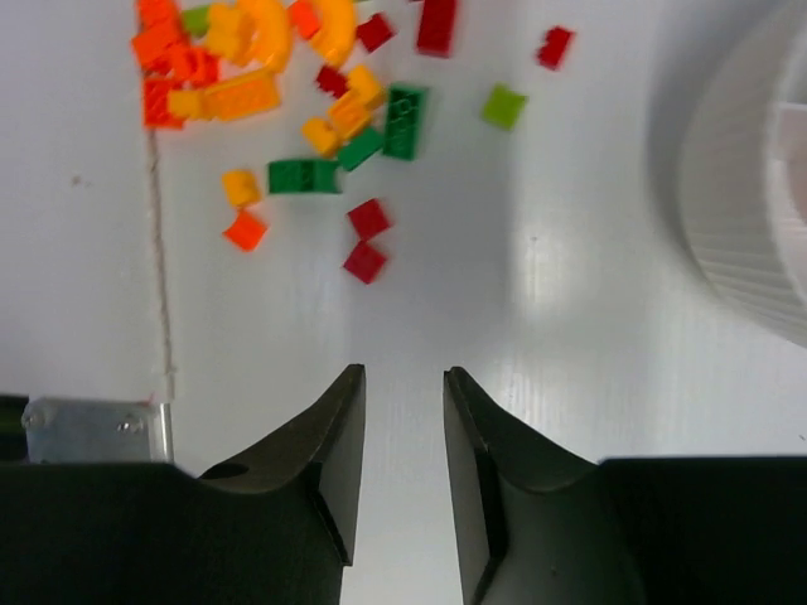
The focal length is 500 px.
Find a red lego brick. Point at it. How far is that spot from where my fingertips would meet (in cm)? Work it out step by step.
Where the fingertips would meet: at (403, 380), depth ≈ 14.9 cm
Red lego brick: at (373, 32), depth ≈ 23.0 cm
Ahead = object depth - fingertip depth = 23.0 - 14.9 = 8.1 cm
Right of the fingertips ≈ -1.5 cm
Down from the fingertips ≈ -15.1 cm
Straight-line distance = sqrt(ahead^2 + right^2 + down^2) = sqrt(8.1^2 + (-1.5)^2 + (-15.1)^2) = 17.2 cm
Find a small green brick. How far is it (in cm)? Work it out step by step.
Location: (407, 100)
Opposite edges: (396, 158), (409, 85)
Apparent size = sqrt((409 - 396)^2 + (158 - 85)^2) = 74 px
Actual size ≈ 3.3 cm
Depth = focal length * actual size / apparent size = 500 * 3.3 / 74 = 22.3 cm
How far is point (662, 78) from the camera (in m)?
0.220
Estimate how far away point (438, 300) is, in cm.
24.9
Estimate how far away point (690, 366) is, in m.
0.237
